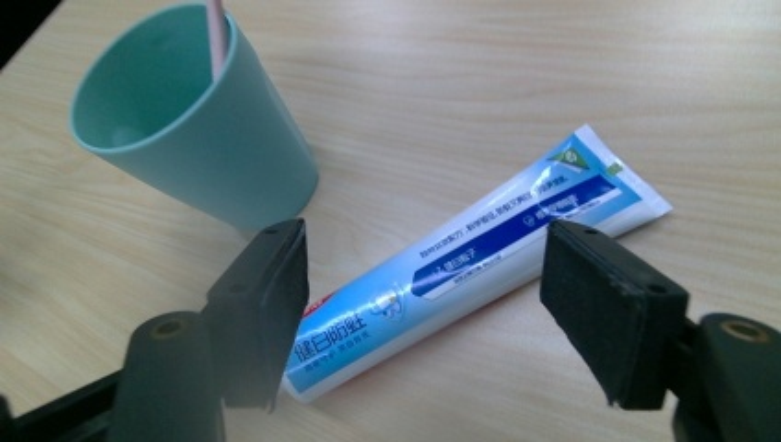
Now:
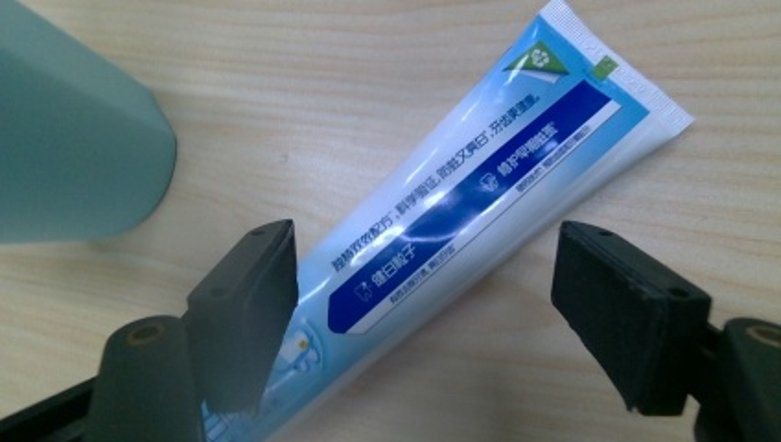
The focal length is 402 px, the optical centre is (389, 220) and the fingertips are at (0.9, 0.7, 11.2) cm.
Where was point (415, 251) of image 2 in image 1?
[475, 254]
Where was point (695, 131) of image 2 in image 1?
[675, 218]
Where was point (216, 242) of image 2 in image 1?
[331, 246]
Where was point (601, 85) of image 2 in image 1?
[610, 178]
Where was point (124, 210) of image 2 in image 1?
[271, 213]
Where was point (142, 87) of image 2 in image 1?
[304, 140]
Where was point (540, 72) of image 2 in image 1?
[570, 165]
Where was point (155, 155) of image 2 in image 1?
[306, 181]
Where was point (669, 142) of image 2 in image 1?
[656, 221]
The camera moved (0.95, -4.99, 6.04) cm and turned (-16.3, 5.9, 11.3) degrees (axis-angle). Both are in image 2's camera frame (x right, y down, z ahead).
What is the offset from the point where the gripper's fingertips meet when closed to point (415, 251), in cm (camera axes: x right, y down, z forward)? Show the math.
Match in image 1: (475, 254)
Lens distortion: small
With the camera's turn undone = (475, 254) rotated by (16.3, -5.9, -11.3) degrees = (428, 126)
Shift in y = 126 - 251 = -125 px
Pixels from centre = 126 - 220 = -94 px
Depth = (focal length × move down - pixels from centre × move ahead) / shift = (402 × (-4.99) - (-94) × 6.04) / (-125) = (-2005.98 - (-567.76)) / (-125) = -1438.22 / (-125) = 11.5 cm
Right of the camera = (x - centre x) × depth / focal length = (415 - 389) × 11.5 / 402 = 0.7 cm
Down from the camera = (y - centre y) × depth / focal length = (251 - 220) × 11.5 / 402 = 0.9 cm
Offset = (right, down, depth) - fingertips = (0.7, 0.9, 11.5) - (0.9, 0.7, 11.2) = (-0.2, 0.2, 0.3) cm
Is that point where the fingertips would close? yes
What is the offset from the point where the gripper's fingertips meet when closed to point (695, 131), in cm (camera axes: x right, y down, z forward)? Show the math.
Match in image 1: (675, 218)
Lens distortion: small
With the camera's turn undone = (675, 218) rotated by (16.3, -5.9, -11.3) degrees = (615, 52)
Shift in x = 615 - 695 = -80 px
Pixels from centre = 615 - 389 = 226 px
Depth = (focal length × move right - pixels from centre × move ahead) / shift = (402 × 0.95 - 226 × 6.04) / (-80) = (381.9 - 1365.04) / (-80) = -983.14 / (-80) = 12.3 cm
Right of the camera = (x - centre x) × depth / focal length = (695 - 389) × 12.3 / 402 = 9.4 cm
Down from the camera = (y - centre y) × depth / focal length = (131 - 220) × 12.3 / 402 = -2.7 cm
Offset = (right, down, depth) - fingertips = (9.4, -2.7, 12.3) - (0.9, 0.7, 11.2) = (8.5, -3.4, 1.1) cm
Is that point where the fingertips would close? no
